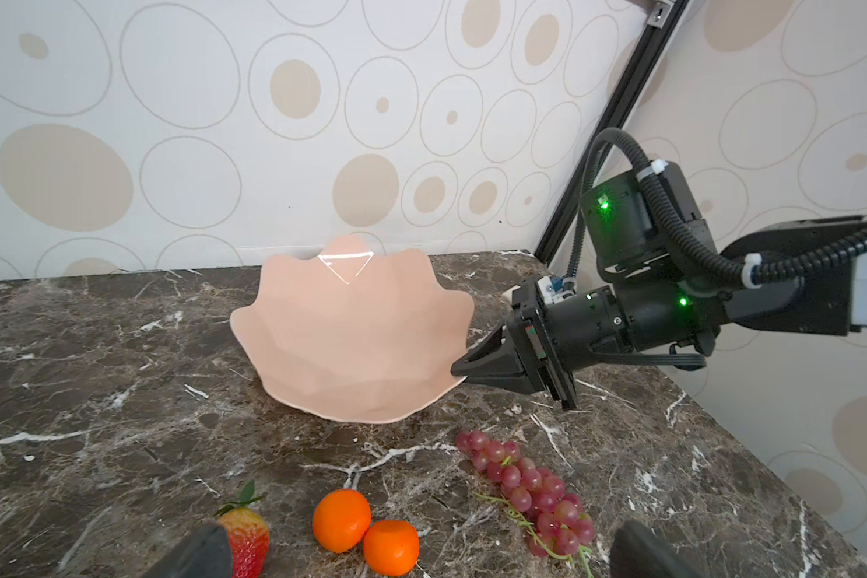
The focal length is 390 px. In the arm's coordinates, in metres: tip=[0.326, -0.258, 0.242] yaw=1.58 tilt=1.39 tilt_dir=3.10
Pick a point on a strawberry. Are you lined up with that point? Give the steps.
Strawberry: at (245, 529)
Where the gripper would land if it went straight down: below the image
Offset right in the image ≈ -0.065 m
Offset up in the image ≈ 0.094 m
Image right, in the arm's axes = (cos(yaw), sin(yaw)) = (cos(1.58), sin(1.58)) = (-0.009, 1.000)
Image up, in the arm's axes = (-sin(yaw), cos(yaw)) = (-1.000, -0.009)
Move = offset right × image right + offset up × image up = -0.065 × (-0.009, 1.000) + 0.094 × (-1.000, -0.009) = (-0.093, -0.066) m
Target = tip + move = (0.326, -0.258) + (-0.093, -0.066) = (0.233, -0.324) m
Length of the move = √((-0.093)² + (-0.066)²) = 0.114 m
Lined up (within 0.02 m)? 0.114 ≥ 0.02, so no
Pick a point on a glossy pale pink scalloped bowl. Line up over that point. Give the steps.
Glossy pale pink scalloped bowl: at (350, 332)
Where the gripper would land if it went straight down: below the image
Offset right in the image ≈ -0.019 m
Offset up in the image ≈ 0.302 m
Image right, in the arm's axes = (cos(yaw), sin(yaw)) = (cos(1.58), sin(1.58)) = (-0.009, 1.000)
Image up, in the arm's axes = (-sin(yaw), cos(yaw)) = (-1.000, -0.009)
Move = offset right × image right + offset up × image up = -0.019 × (-0.009, 1.000) + 0.302 × (-1.000, -0.009) = (-0.302, -0.022) m
Target = tip + move = (0.326, -0.258) + (-0.302, -0.022) = (0.024, -0.280) m
Length of the move = √((-0.302)² + (-0.022)²) = 0.303 m
Lined up before moving (within 0.02 m)? 0.303 ≥ 0.02, so no
